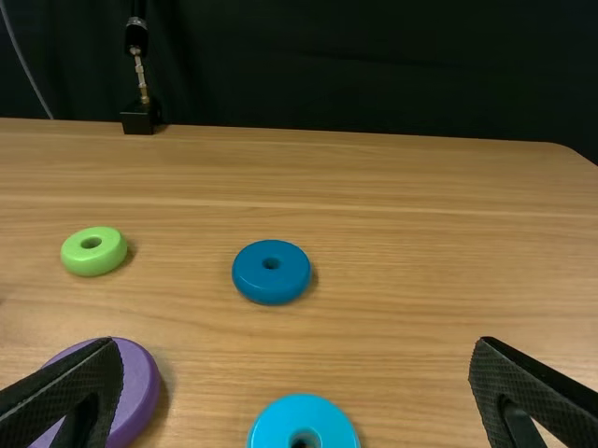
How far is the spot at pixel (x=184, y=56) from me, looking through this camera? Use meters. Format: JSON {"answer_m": 0.64}
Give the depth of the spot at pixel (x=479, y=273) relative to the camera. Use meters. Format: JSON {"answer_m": 0.34}
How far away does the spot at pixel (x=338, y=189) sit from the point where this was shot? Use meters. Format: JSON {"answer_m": 0.46}
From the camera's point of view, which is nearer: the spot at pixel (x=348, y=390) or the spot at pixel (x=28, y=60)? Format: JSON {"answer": "spot at pixel (x=348, y=390)"}
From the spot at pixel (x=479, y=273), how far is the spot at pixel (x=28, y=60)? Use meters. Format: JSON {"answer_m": 0.82}
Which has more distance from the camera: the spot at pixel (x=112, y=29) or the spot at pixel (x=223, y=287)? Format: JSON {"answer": "spot at pixel (x=112, y=29)"}
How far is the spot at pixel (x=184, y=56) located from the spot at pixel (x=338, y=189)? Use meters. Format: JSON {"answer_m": 0.41}
